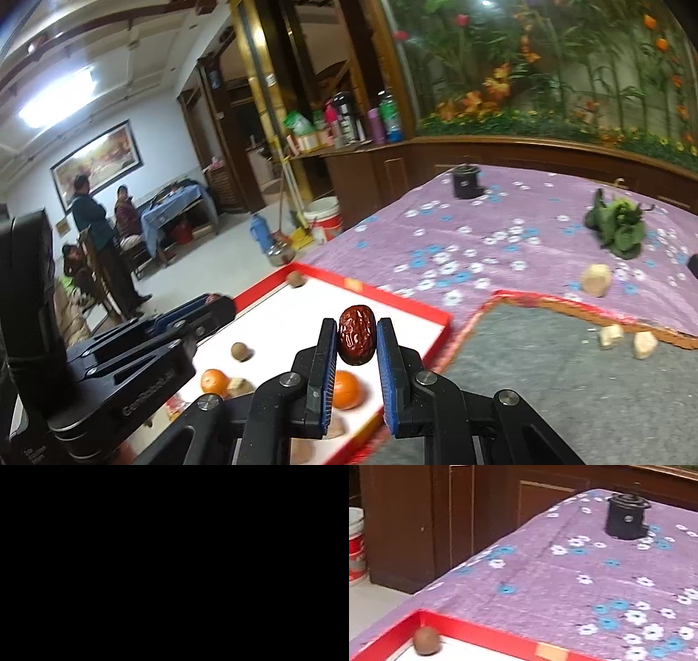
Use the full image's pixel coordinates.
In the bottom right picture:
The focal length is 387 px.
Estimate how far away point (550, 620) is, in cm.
38.9
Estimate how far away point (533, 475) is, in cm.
146.9
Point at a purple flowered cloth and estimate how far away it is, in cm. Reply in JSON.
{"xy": [669, 587], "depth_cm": 47.1}
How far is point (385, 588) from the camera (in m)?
1.84
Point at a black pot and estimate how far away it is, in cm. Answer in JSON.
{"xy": [628, 517], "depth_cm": 57.7}
